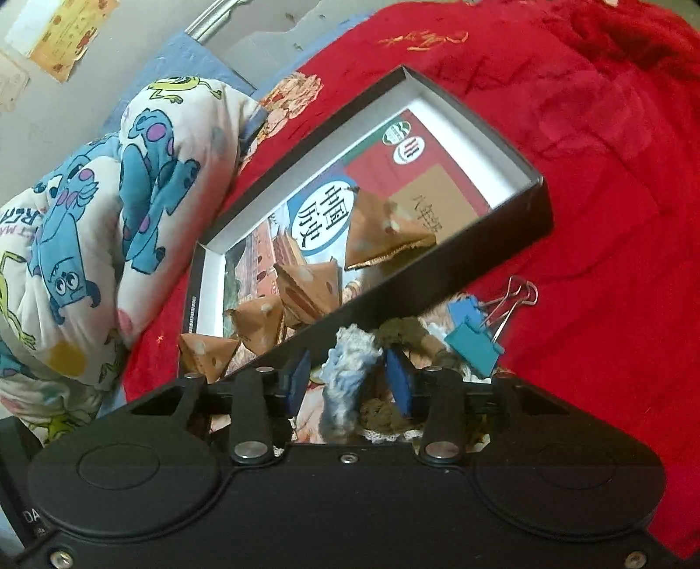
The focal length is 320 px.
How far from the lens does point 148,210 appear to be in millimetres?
440

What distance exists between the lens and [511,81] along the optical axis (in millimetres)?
204

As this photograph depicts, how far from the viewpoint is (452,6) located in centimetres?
40.1

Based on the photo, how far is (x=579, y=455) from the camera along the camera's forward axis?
1.76 inches

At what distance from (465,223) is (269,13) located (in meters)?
1.177

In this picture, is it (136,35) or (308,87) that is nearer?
(308,87)

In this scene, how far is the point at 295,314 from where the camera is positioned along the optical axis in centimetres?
21.1

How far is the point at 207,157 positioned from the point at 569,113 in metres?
0.474

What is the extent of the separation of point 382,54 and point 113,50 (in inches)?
42.18

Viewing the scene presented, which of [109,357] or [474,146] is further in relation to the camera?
[109,357]

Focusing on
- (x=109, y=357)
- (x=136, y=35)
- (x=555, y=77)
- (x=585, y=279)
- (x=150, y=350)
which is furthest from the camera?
(x=136, y=35)

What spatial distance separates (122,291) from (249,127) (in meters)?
0.386

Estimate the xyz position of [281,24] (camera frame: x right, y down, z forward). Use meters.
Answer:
(-0.241, -0.901, 0.900)

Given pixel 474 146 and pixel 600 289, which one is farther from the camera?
pixel 474 146

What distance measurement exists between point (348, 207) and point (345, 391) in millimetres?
177

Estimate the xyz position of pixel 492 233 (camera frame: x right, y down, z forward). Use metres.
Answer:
(0.070, -0.021, 0.147)

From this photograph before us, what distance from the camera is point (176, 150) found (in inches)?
16.40

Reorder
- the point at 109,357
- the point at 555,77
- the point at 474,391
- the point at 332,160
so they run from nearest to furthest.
the point at 474,391 < the point at 555,77 < the point at 332,160 < the point at 109,357

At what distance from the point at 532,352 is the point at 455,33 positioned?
391 millimetres

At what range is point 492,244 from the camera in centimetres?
15.2

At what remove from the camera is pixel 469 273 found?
0.164m

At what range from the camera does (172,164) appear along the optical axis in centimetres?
41.8

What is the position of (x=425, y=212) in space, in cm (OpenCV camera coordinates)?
(5.2, -4.3, 21.3)
